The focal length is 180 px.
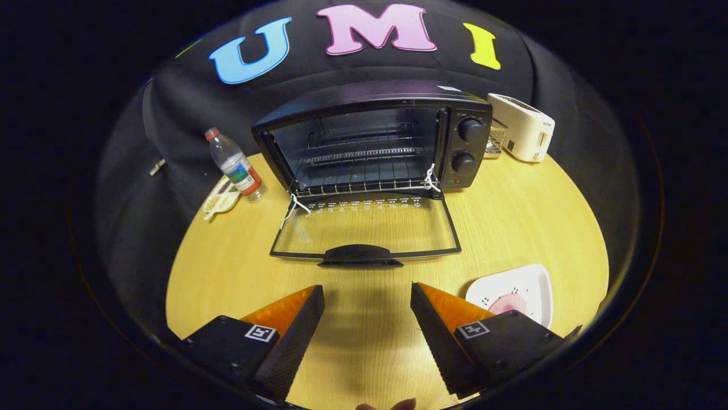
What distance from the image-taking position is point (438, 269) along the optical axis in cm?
23.4

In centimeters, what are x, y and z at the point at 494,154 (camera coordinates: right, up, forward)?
(32.5, 16.0, 37.3)

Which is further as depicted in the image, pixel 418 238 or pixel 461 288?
pixel 418 238

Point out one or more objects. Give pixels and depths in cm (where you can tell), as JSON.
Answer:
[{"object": "handle", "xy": [360, 254], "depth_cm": 22.9}, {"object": "black toaster oven", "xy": [376, 136]}, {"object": "round wooden table", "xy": [512, 228], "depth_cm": 24.9}, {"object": "white pop-up toaster", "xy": [523, 127]}, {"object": "small dish", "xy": [220, 199]}, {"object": "white square plate", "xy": [532, 285]}]

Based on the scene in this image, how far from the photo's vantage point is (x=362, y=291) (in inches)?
9.07

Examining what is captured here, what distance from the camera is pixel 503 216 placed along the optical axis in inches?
10.69

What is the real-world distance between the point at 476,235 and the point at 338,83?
647 millimetres

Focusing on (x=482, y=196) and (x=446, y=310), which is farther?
(x=482, y=196)

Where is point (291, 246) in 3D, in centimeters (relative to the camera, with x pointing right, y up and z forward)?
(-13.8, -7.7, 29.8)

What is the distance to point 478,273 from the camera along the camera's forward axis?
21.5cm

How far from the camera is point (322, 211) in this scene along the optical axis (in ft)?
1.142

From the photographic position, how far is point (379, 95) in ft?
0.619

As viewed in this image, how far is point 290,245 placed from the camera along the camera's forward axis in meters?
0.299

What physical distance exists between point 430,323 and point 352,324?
155 millimetres

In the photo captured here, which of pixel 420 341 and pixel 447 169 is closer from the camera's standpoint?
pixel 420 341

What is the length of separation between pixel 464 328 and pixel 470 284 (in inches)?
7.06

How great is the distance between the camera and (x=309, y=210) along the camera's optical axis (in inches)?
13.50

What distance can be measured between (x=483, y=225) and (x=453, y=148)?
157 mm
